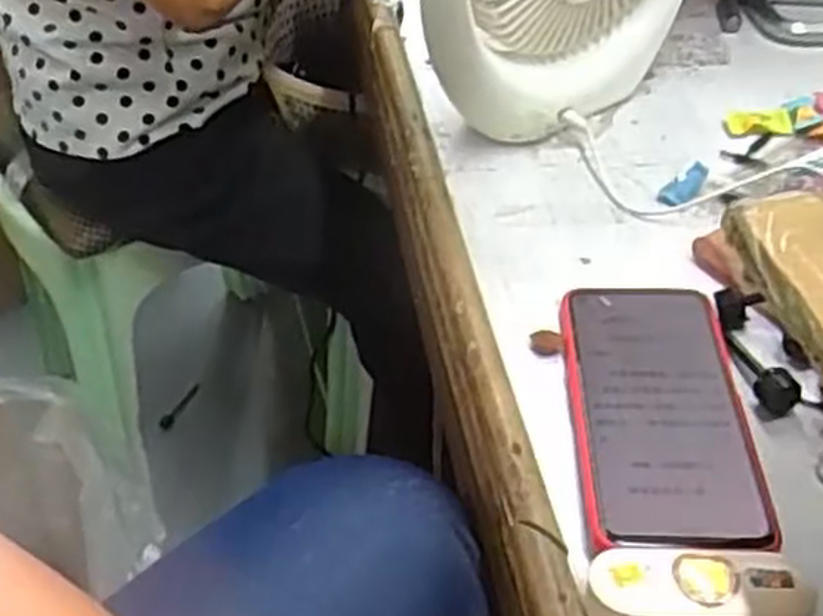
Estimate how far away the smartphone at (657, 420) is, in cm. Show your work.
Edge pixels: (673, 288), (673, 547)
True size parallel to the image plane ≈ 12.0 cm
Apparent size = 547 - 288 = 259 px
Focal length ≈ 1010 px
Depth = focal length · true size / apparent size = 1010 · 12.0 / 259 = 46.8 cm
